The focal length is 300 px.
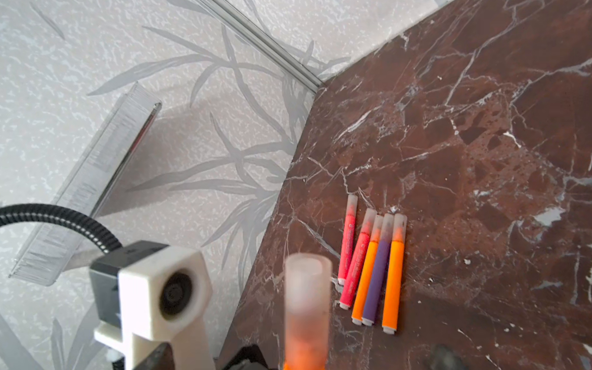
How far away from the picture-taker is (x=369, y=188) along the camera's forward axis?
468mm

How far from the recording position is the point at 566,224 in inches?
9.65

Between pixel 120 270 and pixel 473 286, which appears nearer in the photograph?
pixel 120 270

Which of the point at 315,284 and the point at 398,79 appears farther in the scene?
the point at 398,79

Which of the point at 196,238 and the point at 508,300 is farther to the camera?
the point at 196,238

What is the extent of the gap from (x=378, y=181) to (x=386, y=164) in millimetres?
28

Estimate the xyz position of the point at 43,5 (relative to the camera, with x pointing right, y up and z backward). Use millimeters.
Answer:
(-488, 326, -575)

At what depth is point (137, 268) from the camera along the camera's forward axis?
0.127m

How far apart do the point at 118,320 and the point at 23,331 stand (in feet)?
1.972

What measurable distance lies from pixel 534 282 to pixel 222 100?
2.258 feet

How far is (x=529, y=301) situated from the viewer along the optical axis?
24.3cm

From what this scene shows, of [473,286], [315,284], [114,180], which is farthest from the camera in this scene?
[114,180]

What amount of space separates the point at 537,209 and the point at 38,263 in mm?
653

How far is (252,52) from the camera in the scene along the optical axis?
2.600ft

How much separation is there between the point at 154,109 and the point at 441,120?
0.497m

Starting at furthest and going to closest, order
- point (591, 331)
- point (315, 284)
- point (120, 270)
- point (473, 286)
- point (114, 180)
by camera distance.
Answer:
point (114, 180), point (473, 286), point (591, 331), point (120, 270), point (315, 284)

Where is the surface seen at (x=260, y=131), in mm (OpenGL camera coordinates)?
(-96, 134, -792)

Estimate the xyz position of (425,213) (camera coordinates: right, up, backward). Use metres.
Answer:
(0.158, -0.033, -0.361)

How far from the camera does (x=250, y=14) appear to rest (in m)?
0.744

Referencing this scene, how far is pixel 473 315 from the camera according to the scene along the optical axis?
27.2 centimetres

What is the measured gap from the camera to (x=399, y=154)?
445 mm

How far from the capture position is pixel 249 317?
0.591 metres

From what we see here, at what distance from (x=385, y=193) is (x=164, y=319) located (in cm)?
36.2
